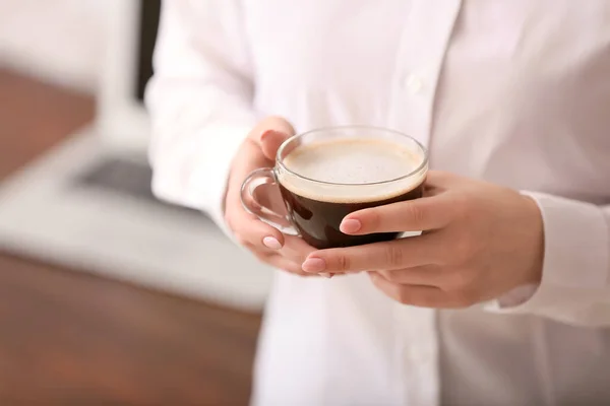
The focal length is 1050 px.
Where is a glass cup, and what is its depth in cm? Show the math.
Location: (330, 195)
Edges: (245, 207), (426, 156)
Apparent size = √((426 − 245)² + (207 − 156)²) = 188 px
True size ≈ 11.3 cm
Depth = focal length × true size / apparent size = 1050 × 11.3 / 188 = 63.1 cm
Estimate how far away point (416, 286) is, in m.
0.64
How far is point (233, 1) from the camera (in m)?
0.76
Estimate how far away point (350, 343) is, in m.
0.78
